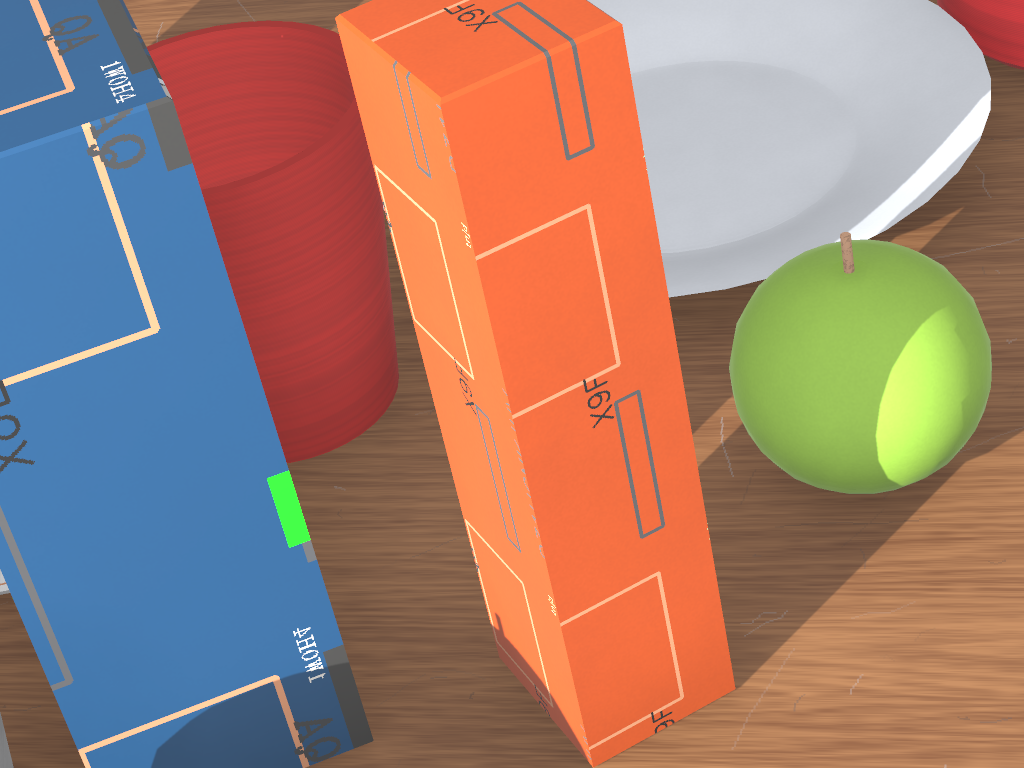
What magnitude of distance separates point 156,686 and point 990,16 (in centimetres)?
34.3

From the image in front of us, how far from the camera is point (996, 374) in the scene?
1.922 feet

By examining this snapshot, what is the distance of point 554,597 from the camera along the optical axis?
0.47 metres

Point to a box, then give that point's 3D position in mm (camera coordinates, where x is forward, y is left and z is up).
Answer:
(548, 349), at (440, -7, 7)

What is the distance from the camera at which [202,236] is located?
0.44 meters

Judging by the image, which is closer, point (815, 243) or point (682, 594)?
point (682, 594)

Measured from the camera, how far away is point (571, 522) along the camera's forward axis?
1.524ft

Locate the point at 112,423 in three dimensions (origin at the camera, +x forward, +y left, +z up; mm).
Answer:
(452, 79, -8)

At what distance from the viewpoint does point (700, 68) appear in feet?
2.37

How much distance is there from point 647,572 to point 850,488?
8.0 cm

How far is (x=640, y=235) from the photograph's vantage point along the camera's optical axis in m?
0.44

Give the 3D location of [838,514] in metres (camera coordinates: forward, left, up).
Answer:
(0.555, -0.079, -0.032)

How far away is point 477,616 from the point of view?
1.804 feet

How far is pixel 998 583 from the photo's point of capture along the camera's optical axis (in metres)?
0.53

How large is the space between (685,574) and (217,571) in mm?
99

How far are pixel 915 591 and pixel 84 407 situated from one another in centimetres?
20.0

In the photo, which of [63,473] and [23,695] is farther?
[23,695]

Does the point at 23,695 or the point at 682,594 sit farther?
the point at 23,695
